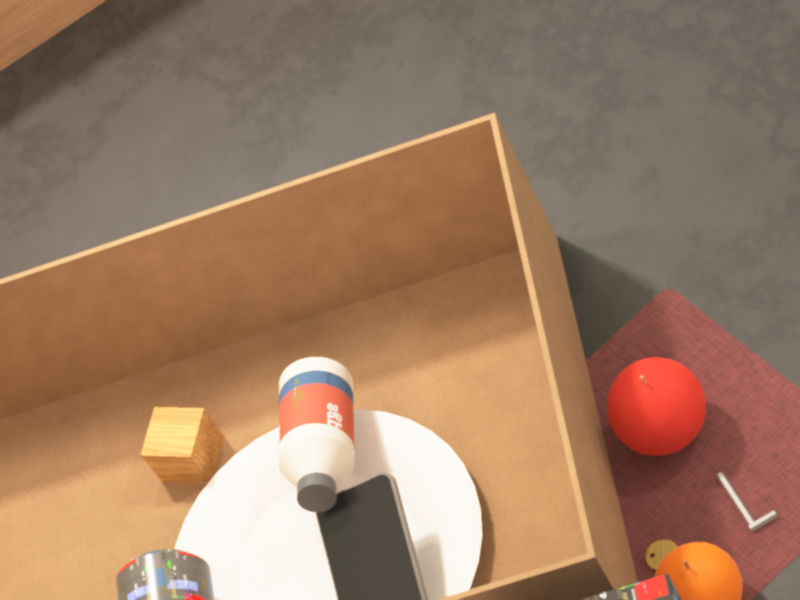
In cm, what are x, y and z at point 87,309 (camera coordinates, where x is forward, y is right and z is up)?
(231.1, -25.0, -0.8)

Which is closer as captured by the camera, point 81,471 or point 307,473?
point 307,473

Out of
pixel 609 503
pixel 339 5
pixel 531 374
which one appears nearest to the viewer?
pixel 609 503

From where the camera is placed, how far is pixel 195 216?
2241 mm

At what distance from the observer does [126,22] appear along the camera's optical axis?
2618 millimetres

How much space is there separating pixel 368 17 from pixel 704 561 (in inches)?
26.74

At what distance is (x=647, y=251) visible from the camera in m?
2.297

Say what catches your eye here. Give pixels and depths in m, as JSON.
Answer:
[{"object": "bottle", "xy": [316, 430], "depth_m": 2.194}, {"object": "hex key", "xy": [742, 507], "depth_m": 2.138}]

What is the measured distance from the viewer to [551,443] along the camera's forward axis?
87.59 inches

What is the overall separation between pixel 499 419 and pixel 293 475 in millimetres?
174

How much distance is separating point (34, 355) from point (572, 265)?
1.450ft

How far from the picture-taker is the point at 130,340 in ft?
7.718

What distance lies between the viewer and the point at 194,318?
234.2 cm

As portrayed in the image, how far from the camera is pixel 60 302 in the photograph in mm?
2298

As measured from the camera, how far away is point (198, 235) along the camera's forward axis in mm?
2257

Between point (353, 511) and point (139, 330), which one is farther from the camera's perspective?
point (139, 330)

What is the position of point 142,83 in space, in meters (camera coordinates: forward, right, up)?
(2.571, -0.229, 0.192)

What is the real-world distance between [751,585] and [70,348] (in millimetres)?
601
